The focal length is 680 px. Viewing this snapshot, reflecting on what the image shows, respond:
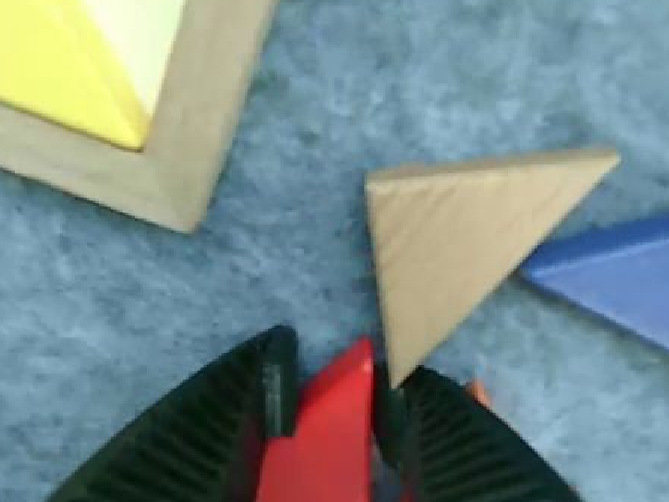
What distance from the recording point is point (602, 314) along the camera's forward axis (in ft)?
0.35

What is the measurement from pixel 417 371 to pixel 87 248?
0.06 metres

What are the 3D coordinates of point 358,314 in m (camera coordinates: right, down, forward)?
(0.004, 0.010, 0.108)

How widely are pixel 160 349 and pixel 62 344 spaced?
0.053 ft

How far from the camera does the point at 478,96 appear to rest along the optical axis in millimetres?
91

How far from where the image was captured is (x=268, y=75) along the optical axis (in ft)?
0.30

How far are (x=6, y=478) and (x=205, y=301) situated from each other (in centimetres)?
5.6

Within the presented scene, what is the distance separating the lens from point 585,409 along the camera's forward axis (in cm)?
11.6

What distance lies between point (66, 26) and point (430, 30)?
4.7cm

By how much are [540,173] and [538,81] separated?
0.041ft

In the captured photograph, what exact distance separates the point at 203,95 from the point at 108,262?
0.03 metres

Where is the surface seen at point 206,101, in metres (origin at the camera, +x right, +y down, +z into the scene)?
(-0.017, -0.020, 0.090)

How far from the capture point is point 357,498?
11.7 cm

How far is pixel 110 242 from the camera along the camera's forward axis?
10.4 cm

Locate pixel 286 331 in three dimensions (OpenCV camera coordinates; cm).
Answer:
(-0.8, 1.3, 11.0)

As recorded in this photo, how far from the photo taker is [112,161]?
0.10 meters

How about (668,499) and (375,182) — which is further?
(668,499)

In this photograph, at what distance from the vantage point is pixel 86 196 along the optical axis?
9.7 centimetres

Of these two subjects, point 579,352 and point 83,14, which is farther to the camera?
point 579,352

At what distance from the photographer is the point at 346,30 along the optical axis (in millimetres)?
87
